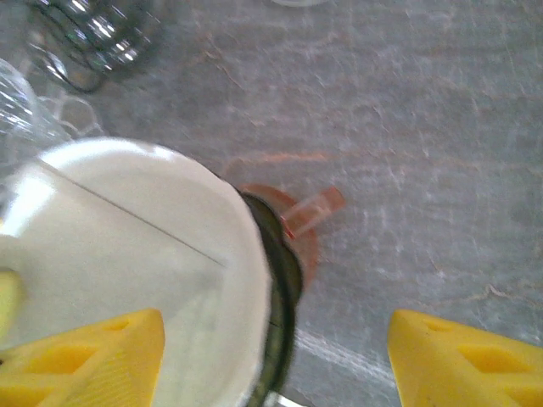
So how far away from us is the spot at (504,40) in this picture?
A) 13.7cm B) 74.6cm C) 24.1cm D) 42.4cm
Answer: C
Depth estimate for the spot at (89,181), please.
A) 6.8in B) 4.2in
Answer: B
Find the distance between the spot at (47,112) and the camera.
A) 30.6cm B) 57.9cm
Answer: A
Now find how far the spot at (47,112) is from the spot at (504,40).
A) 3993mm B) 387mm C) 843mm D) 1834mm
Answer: B
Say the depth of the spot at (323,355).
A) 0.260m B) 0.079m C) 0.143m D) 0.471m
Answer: A
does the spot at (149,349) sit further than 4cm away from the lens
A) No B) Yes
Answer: B
